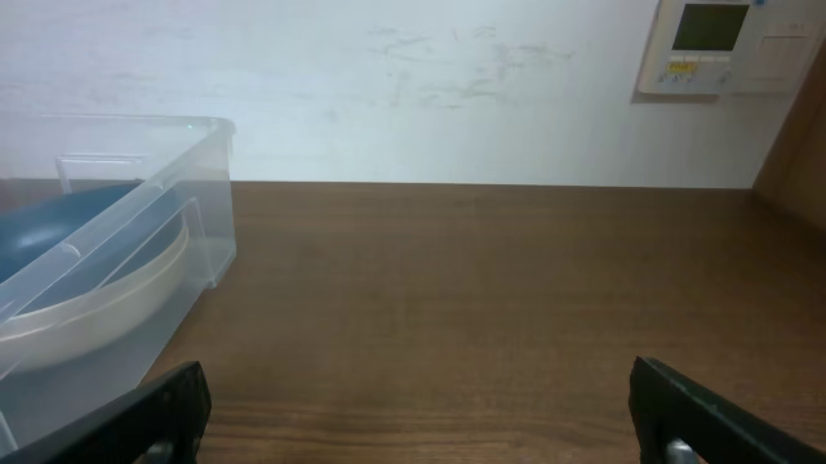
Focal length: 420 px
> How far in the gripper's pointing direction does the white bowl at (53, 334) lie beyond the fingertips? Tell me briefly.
Close to 9.0 cm.
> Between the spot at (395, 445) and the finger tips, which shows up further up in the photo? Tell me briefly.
In the photo, the finger tips appear further up.
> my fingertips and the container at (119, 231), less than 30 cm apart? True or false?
true
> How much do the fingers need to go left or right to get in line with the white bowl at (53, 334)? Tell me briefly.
Best guess: 17.4 cm to the left.
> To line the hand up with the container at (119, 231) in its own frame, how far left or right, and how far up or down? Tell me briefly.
Move 16.5 cm to the left and 2.7 cm down.
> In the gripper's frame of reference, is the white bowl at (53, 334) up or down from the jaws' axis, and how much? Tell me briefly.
It's 5.9 cm down in the gripper's frame.
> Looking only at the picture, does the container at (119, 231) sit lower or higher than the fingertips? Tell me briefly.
In the picture, the container at (119, 231) appears higher than the fingertips.
